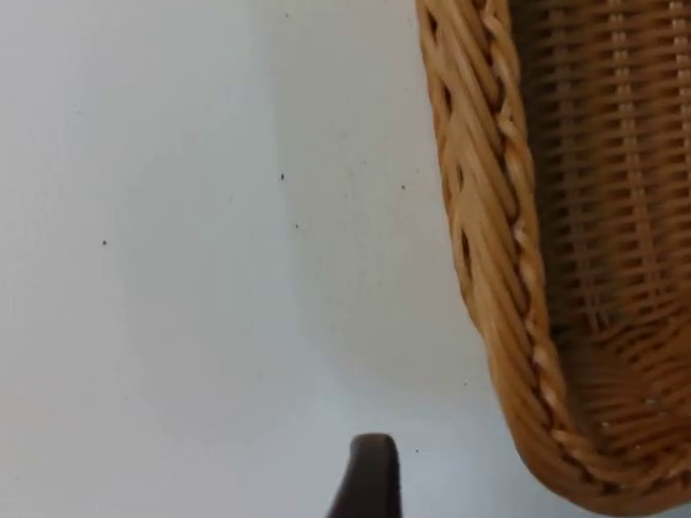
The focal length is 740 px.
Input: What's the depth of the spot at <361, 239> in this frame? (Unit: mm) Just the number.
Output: 227
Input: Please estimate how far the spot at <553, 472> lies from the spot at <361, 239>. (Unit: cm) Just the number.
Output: 8.7
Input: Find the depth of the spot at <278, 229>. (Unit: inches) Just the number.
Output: 8.6
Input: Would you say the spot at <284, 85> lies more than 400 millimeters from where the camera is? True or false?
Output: False
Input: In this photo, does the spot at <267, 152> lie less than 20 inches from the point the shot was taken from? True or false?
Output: True
